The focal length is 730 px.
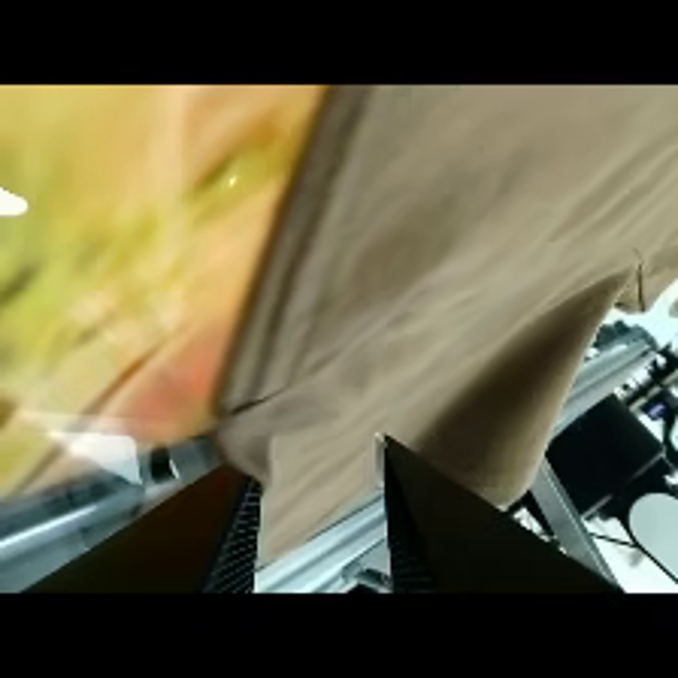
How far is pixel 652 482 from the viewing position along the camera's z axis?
0.662 meters

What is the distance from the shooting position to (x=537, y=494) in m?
0.545

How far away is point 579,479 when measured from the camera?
0.685m

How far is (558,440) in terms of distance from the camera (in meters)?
0.697

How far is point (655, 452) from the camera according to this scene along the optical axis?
0.671 metres

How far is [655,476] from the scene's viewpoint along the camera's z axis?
66.3cm

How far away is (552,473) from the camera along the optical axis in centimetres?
56.2
